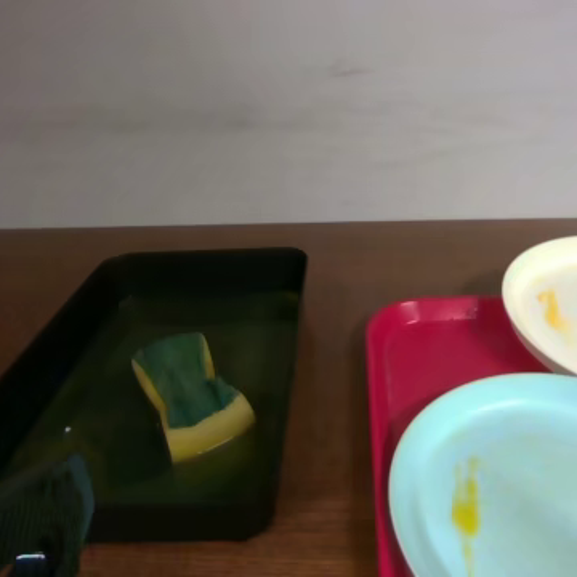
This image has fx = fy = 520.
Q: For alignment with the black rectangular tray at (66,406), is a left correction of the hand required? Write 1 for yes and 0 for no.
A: 1
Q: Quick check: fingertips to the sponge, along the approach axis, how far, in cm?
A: 18.2
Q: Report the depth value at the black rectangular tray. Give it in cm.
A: 36.0
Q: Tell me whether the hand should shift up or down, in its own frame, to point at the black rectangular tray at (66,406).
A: down
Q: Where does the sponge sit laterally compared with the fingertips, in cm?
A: left by 8.8
